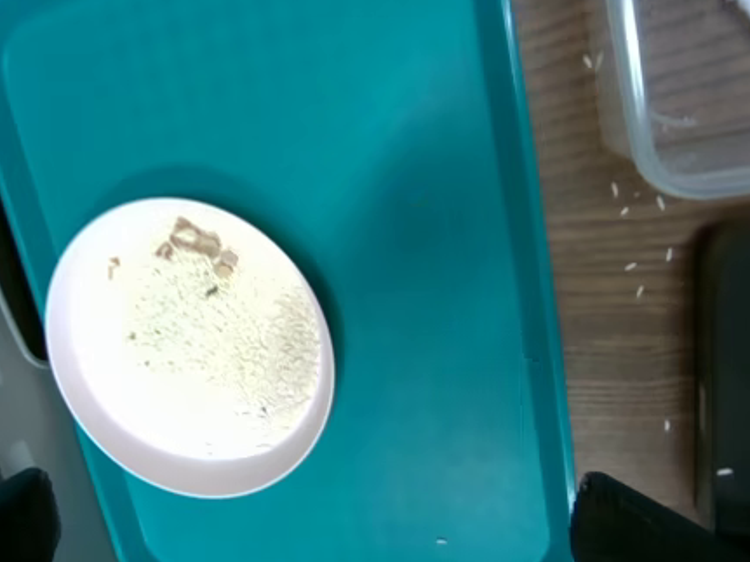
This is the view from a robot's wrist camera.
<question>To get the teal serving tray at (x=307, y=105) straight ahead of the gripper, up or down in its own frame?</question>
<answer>Up</answer>
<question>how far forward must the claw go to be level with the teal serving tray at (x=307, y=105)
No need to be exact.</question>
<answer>Approx. 24 centimetres</answer>
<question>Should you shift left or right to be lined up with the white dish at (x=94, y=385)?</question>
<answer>Left</answer>
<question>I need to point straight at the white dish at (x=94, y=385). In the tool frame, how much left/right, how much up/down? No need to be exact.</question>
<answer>14 centimetres left, 14 centimetres down</answer>
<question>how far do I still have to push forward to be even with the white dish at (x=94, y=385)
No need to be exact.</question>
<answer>Approx. 24 centimetres</answer>
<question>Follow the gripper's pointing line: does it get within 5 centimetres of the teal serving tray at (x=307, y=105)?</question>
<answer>Yes</answer>
